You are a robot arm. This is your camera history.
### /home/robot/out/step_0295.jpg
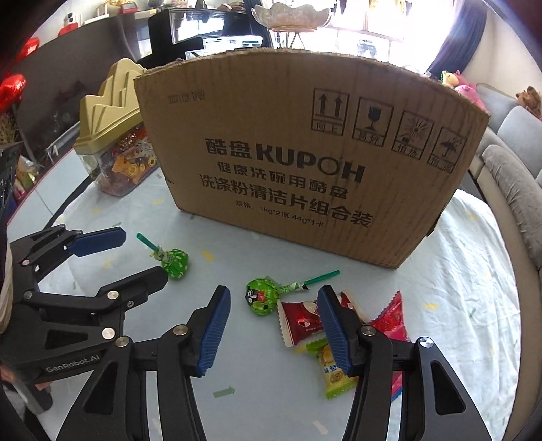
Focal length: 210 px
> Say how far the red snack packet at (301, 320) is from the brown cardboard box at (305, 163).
The red snack packet at (301, 320) and the brown cardboard box at (305, 163) are 9.7 centimeters apart.
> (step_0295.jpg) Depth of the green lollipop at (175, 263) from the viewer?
Measured from the camera, the green lollipop at (175, 263) is 15.4 centimeters away.
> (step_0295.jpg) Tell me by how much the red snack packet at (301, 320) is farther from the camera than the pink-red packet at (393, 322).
The distance from the camera to the red snack packet at (301, 320) exceeds that to the pink-red packet at (393, 322) by 2.2 centimeters.
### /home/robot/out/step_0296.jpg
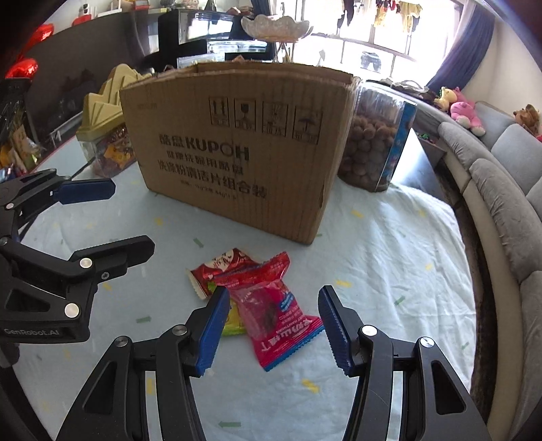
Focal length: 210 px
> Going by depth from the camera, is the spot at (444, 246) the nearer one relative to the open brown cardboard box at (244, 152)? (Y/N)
N.
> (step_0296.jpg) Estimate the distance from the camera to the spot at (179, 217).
The spot at (179, 217) is at a depth of 22.2 centimeters.
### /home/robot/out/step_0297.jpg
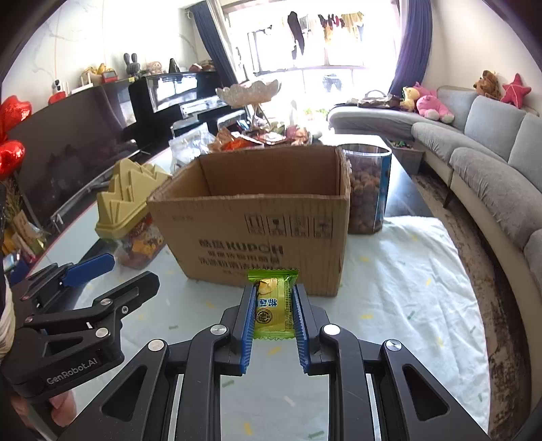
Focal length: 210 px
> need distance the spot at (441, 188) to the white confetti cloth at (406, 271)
The distance from the spot at (441, 188) to the white confetti cloth at (406, 271) is 140.5 centimeters.
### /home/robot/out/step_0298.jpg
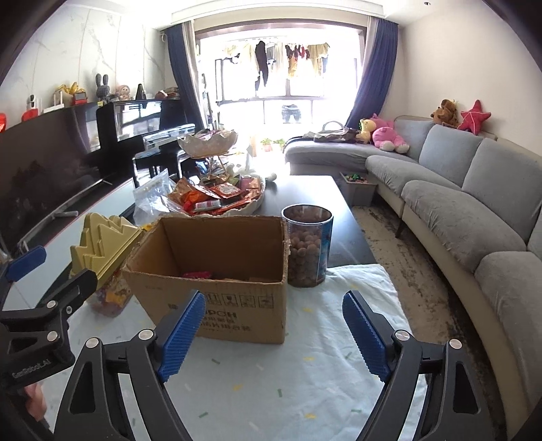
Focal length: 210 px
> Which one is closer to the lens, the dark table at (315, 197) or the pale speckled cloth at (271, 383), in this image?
Comparing the dark table at (315, 197) with the pale speckled cloth at (271, 383), the nearer to the camera is the pale speckled cloth.
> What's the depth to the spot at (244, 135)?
Looking through the camera, the spot at (244, 135) is about 369.8 centimeters away.
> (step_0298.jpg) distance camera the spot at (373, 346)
The camera is separated from the spot at (373, 346) by 7.1 centimeters.
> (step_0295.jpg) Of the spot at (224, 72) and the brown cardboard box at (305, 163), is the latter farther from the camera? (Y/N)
Y.
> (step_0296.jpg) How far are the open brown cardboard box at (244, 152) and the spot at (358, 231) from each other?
The estimated distance from the spot at (358, 231) to the open brown cardboard box at (244, 152) is 14.9 centimeters.
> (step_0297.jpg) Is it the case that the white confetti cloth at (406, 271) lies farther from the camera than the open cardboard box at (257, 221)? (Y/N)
Y.
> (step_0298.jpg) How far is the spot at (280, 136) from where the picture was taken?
The estimated depth of the spot at (280, 136) from the camera is 387.7 centimeters.
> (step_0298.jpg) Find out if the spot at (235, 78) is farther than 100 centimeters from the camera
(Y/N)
Y.
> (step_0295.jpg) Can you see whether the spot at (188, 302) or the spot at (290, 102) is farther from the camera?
Of the spot at (188, 302) and the spot at (290, 102), the more distant from the viewpoint is the spot at (188, 302).
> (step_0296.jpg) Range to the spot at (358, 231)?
The spot at (358, 231) sits 22.1 centimeters from the camera.
